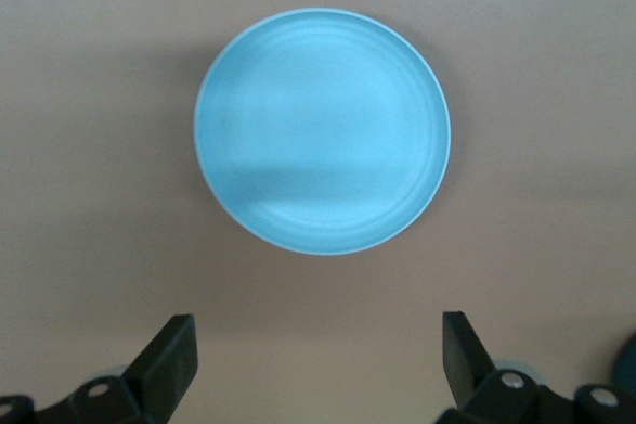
Compute the up-down displacement of the light blue plate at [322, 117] from the gripper's pointing axis in the gripper's frame.
A) down by 77mm
B) up by 77mm
B)
Report the distance the light blue plate lies ahead of the fingertips along the gripper's heading.
A) 186mm
B) 390mm
A)
